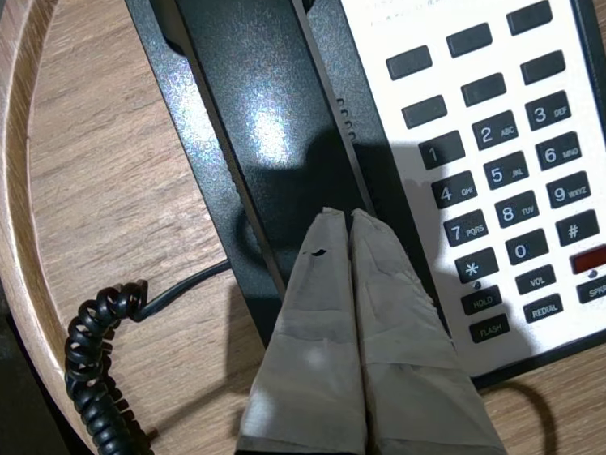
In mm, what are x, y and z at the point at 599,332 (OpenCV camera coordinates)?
(120, 43, 212)

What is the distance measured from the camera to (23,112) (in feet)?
0.76

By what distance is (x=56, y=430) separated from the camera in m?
0.72

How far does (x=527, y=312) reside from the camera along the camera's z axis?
0.690 feet

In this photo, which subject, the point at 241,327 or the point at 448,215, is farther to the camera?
the point at 241,327

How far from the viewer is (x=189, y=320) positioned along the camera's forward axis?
241 mm

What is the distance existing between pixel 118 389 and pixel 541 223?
0.20m

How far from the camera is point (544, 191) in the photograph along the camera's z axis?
205mm

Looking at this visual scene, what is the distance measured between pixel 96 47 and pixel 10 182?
0.07m

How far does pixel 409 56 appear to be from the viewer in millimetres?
196

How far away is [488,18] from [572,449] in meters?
0.20

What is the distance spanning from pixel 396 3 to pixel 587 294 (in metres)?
0.14

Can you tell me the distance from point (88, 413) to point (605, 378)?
0.782 ft

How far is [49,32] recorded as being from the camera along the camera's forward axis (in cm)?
23.5

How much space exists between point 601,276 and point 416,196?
0.08m

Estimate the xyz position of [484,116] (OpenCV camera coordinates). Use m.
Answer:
(0.068, -0.041, 0.200)

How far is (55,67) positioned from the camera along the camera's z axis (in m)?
0.24

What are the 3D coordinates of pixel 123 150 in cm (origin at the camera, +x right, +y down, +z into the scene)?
(-8.1, -3.4, 23.8)

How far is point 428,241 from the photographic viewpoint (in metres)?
0.20

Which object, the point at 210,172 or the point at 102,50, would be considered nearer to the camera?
the point at 210,172

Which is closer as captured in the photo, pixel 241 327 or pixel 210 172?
pixel 210 172
